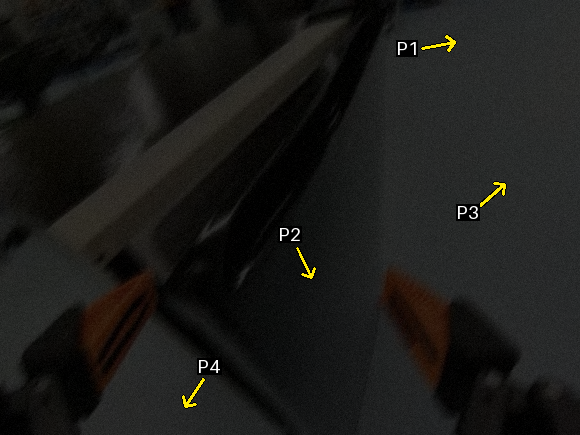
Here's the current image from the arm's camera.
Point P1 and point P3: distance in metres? about 1.68 metres
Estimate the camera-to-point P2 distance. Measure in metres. about 0.27 metres
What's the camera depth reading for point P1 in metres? about 2.29 metres
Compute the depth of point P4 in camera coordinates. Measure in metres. about 0.84 metres
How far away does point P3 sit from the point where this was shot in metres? about 1.20 metres
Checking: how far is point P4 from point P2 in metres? about 0.83 metres
